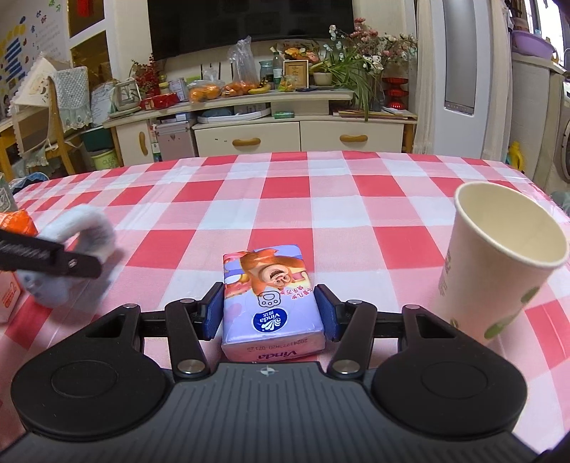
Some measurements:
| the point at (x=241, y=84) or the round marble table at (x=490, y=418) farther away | Not in frame. |
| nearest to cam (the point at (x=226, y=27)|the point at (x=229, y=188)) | The point at (x=229, y=188). |
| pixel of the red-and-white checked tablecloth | (x=320, y=199) |
